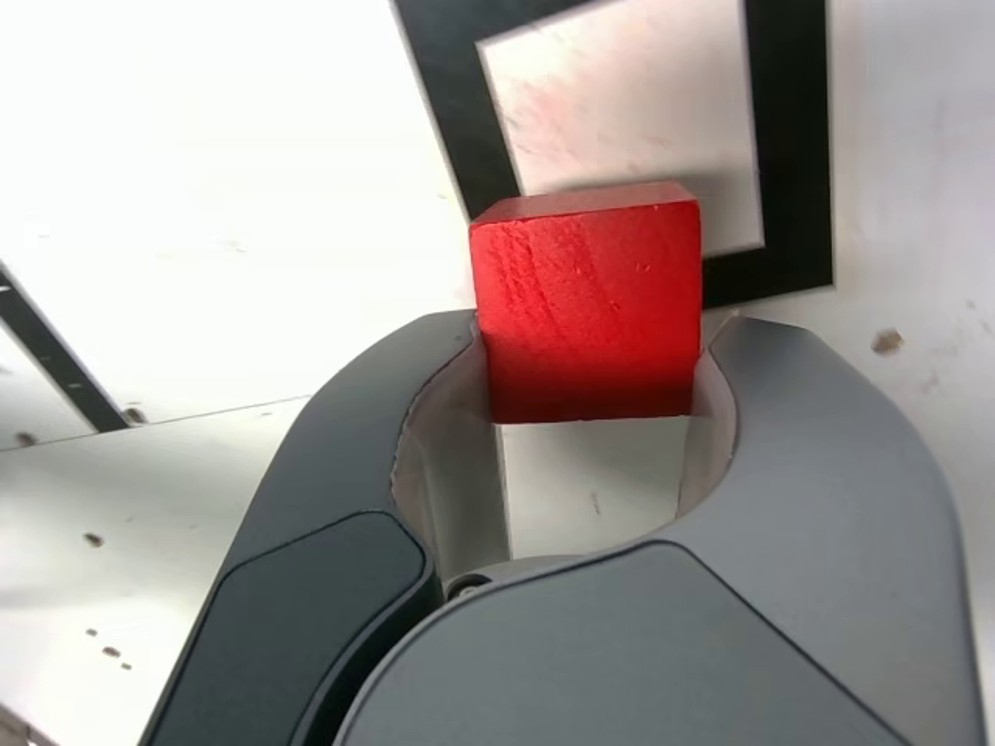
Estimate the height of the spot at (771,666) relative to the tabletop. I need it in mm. 138 mm
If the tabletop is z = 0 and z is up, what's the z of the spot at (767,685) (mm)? 140 mm
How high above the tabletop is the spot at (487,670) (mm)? 141 mm
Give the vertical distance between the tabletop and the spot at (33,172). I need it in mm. 0 mm
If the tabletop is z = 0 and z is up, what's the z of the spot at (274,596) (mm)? 133 mm
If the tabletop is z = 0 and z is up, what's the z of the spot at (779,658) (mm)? 137 mm
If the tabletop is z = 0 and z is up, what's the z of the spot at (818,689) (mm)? 140 mm
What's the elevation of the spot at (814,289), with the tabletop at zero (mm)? 0 mm
